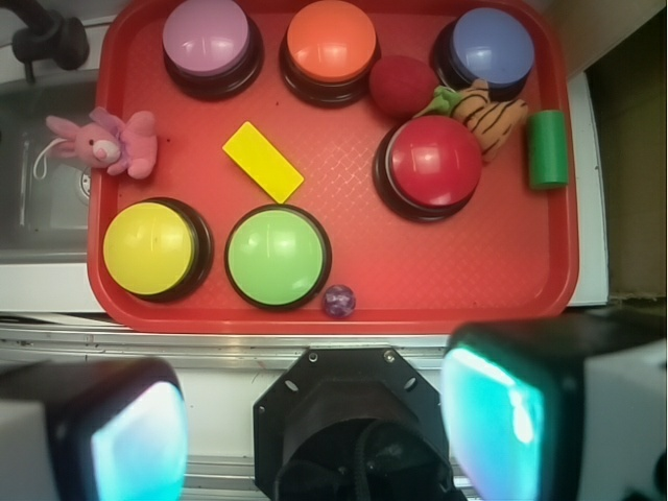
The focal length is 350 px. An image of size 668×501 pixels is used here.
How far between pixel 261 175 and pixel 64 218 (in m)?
0.18

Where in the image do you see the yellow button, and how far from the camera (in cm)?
(149,248), 25.5 cm

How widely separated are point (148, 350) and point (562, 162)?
1.233 ft

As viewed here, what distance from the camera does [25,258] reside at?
29.2 centimetres

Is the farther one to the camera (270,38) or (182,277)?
(270,38)

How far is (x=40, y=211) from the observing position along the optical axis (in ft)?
0.97

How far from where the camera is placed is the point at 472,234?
0.29 meters

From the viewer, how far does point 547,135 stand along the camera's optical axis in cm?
27.0

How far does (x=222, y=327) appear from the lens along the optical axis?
0.28 metres

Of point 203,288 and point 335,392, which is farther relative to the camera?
point 203,288

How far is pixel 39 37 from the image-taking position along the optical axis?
26.9 centimetres

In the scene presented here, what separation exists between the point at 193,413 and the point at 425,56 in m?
0.37

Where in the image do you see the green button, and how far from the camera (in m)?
(277, 256), 0.253 m

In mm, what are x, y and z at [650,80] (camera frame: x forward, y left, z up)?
(250, -282, 148)

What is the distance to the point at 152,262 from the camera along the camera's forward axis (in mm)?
255

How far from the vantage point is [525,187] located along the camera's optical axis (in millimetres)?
291

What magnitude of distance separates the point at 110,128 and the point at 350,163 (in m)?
0.19

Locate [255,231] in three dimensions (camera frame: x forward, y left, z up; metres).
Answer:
(0.254, 0.046, 0.018)

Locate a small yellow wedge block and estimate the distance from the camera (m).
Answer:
(263, 161), 0.276 m

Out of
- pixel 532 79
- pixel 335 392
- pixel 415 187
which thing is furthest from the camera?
pixel 532 79

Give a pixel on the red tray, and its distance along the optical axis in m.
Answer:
(501, 282), 0.287 m
